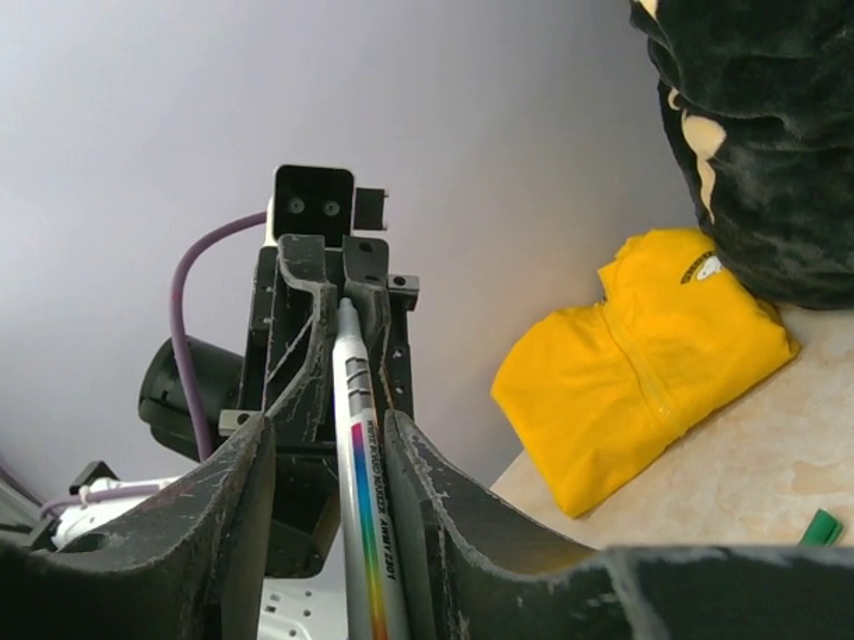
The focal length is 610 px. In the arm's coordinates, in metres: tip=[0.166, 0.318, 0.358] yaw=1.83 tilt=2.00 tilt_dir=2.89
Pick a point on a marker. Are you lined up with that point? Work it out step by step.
Marker: at (378, 621)
Where the gripper would land if lowered vertically: (331, 423)
Gap right in the picture ≈ -0.004 m
Gap up in the picture ≈ -0.057 m
Picture right, in the arm's axes = (cos(yaw), sin(yaw)) = (cos(1.83), sin(1.83)) = (-0.256, 0.967)
Picture up, in the arm's axes = (-sin(yaw), cos(yaw)) = (-0.967, -0.256)
Move = gap right · picture right + gap up · picture up = -0.004 · (-0.256, 0.967) + (-0.057) · (-0.967, -0.256) = (0.056, 0.011) m
Goal = tip + move = (0.166, 0.318) + (0.056, 0.011) = (0.222, 0.329) m
Distance to move = √(0.056² + 0.011²) = 0.057 m
Lined up (within 0.02 m)? 0.057 ≥ 0.02, so no
